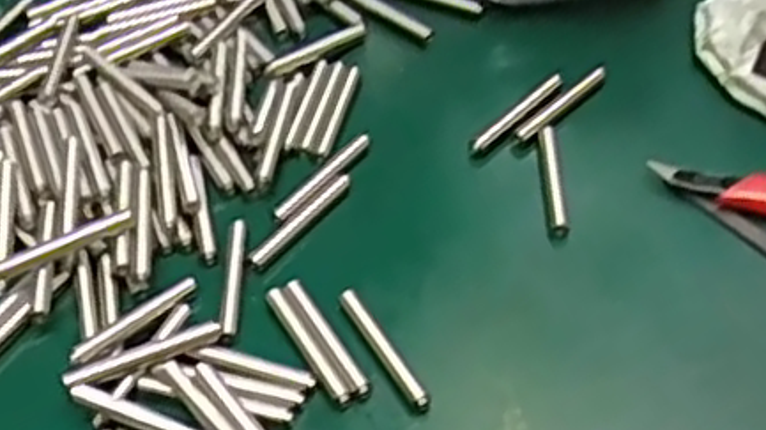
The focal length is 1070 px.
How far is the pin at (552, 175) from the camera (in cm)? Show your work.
Edges: (545, 127), (559, 238)
Physical size ~ 4.6 cm
Size in the image = sqrt((559 - 545)**2 + (238 - 127)**2) = 112 px
Distance from the camera = focal length * physical size / size in the image = 1070 * 4.6 / 112 = 43.9 cm
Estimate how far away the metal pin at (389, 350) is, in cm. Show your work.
Edges: (343, 291), (426, 411)
Physical size ~ 5.4 cm
Size in the image = sqrt((426 - 343)**2 + (411 - 291)**2) = 146 px
Distance from the camera = focal length * physical size / size in the image = 1070 * 5.4 / 146 = 39.6 cm
